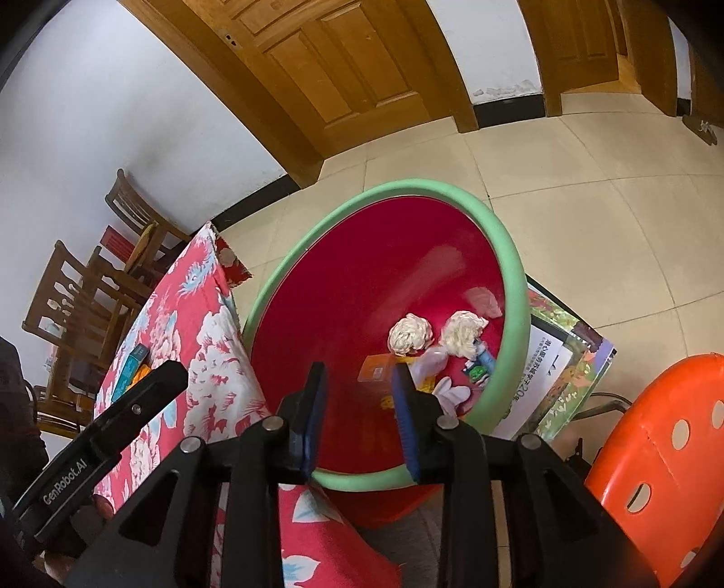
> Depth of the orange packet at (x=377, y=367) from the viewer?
From the viewpoint of this photo, the orange packet at (x=377, y=367) is 14.8in away.
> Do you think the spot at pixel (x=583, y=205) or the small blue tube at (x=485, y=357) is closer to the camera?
Comparing the spot at pixel (x=583, y=205) with the small blue tube at (x=485, y=357), the nearer to the camera is the small blue tube at (x=485, y=357).
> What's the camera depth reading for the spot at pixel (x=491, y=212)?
The z-distance from the camera to the spot at pixel (x=491, y=212) is 6.2in.
